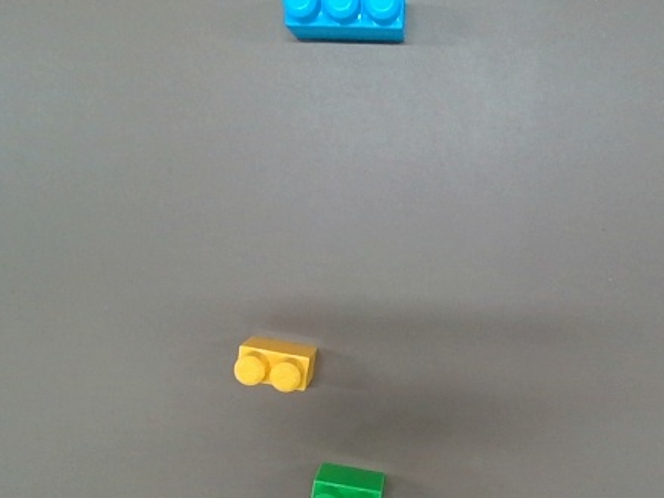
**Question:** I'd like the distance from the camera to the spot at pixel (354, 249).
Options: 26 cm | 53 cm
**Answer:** 53 cm

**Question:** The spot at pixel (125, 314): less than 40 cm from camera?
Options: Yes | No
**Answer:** No

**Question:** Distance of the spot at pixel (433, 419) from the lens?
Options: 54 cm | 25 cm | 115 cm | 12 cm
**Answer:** 54 cm

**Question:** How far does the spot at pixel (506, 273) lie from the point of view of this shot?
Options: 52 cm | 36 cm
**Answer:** 52 cm

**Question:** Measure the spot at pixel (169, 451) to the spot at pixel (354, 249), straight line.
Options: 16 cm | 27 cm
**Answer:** 27 cm

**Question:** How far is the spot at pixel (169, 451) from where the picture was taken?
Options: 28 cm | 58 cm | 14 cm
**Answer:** 58 cm

